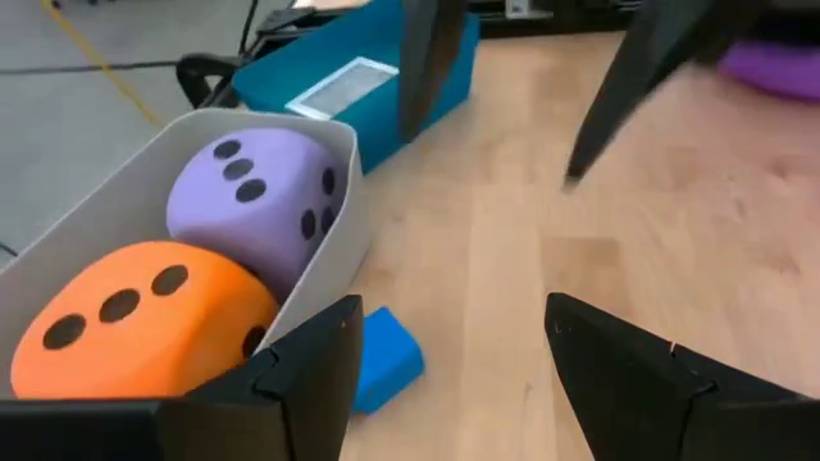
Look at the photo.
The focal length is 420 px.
Question: Suppose a hand passes sideways just in front of the lens, blocking the blue block at column 391, row 354 later than the die at column 158, row 319. From which side, right or left, did it enter?
Answer: left

Question: If a tag for the gripper must sit beside it facing the die at column 158, row 319, should it go on the gripper's left or right side?
Answer: left

